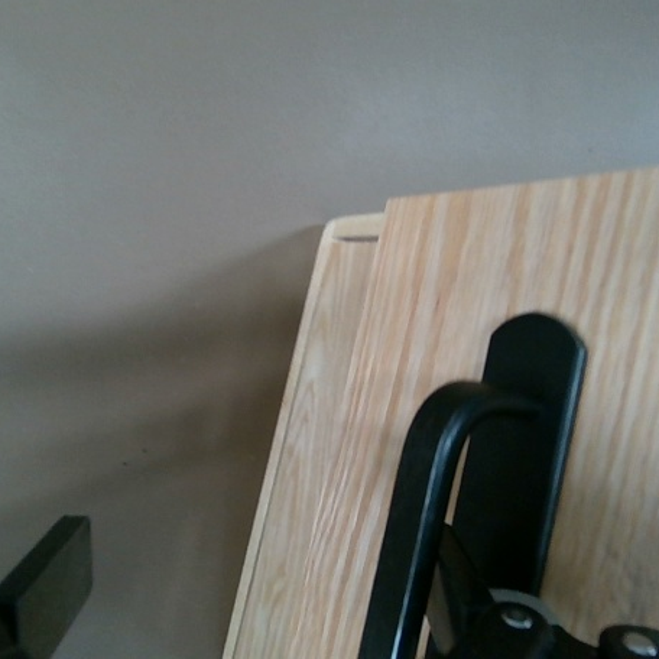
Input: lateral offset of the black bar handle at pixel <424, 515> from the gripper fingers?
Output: The left/right gap between the gripper fingers and the black bar handle at pixel <424, 515> measures 4.3 cm to the right.
